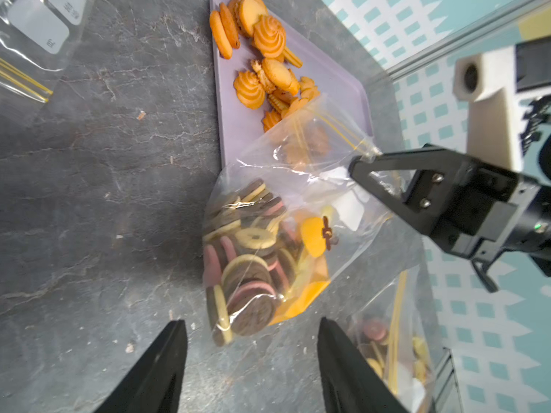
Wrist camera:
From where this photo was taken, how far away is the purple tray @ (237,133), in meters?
Maybe 0.252m.

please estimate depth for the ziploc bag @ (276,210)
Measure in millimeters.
About 189mm from the camera.

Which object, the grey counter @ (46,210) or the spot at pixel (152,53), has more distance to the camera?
The spot at pixel (152,53) is more distant.

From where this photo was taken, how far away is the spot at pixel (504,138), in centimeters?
Somewhere near 19.5cm.

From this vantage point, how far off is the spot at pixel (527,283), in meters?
0.609m.

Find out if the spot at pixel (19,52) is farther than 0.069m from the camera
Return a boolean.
true

